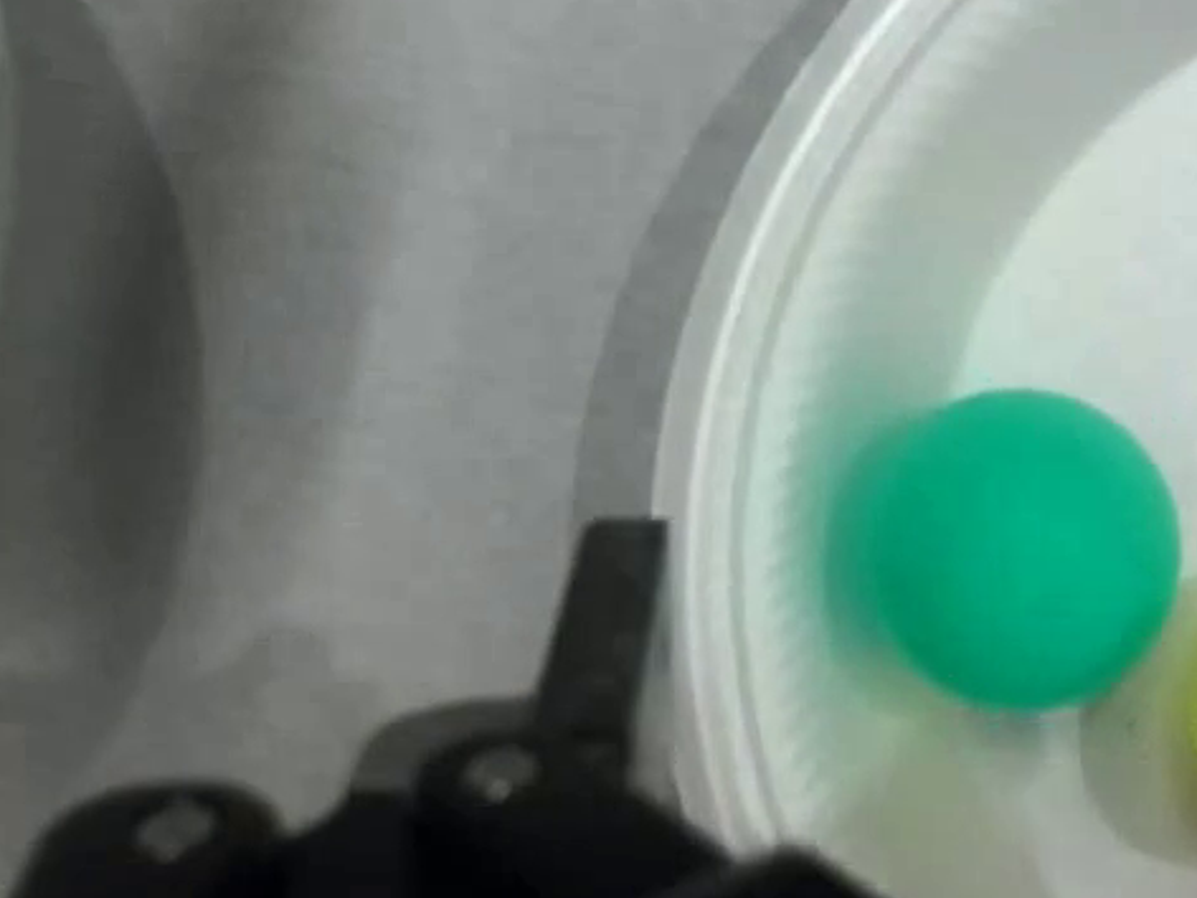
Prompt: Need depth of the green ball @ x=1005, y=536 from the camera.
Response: Around 23.2cm.

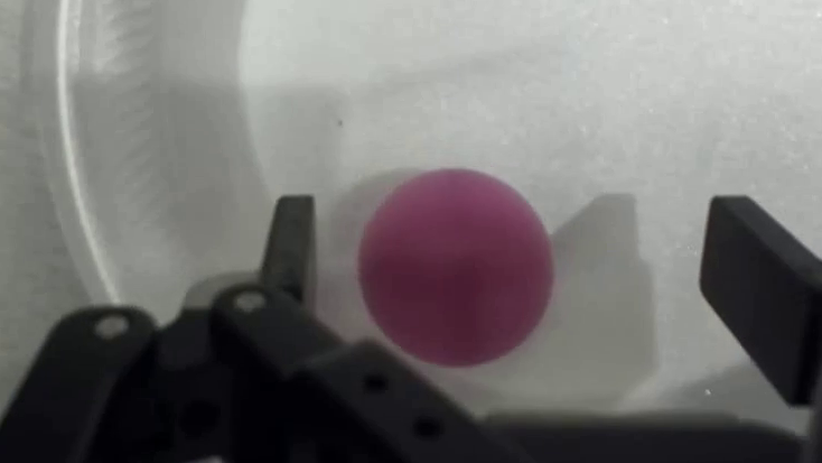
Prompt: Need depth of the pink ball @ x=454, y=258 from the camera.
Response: Around 16.2cm.

